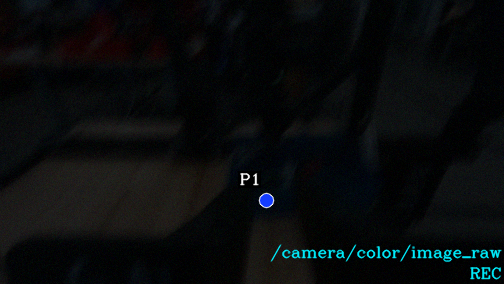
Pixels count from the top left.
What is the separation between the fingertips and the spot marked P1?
31.7 cm
